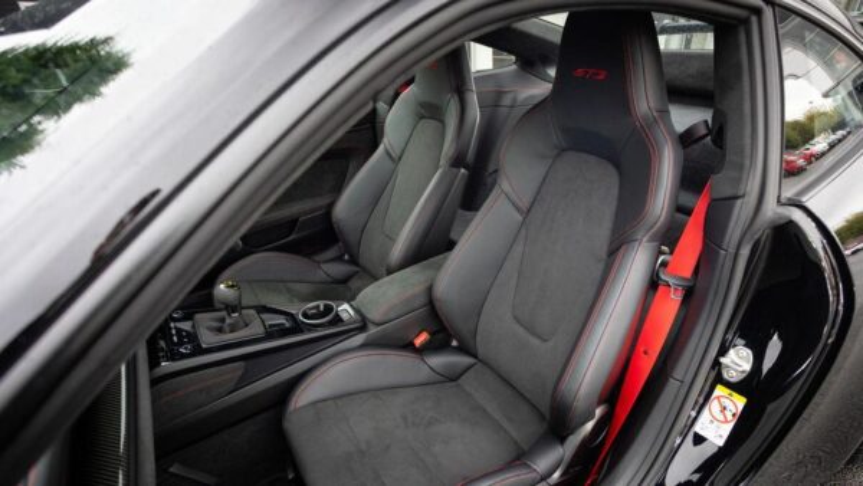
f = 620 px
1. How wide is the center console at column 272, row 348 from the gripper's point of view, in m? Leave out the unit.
0.29
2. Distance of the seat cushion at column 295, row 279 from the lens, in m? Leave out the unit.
2.04
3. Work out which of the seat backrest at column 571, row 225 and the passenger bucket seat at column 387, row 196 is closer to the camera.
seat backrest
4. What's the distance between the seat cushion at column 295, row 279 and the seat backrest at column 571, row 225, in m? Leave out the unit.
1.08
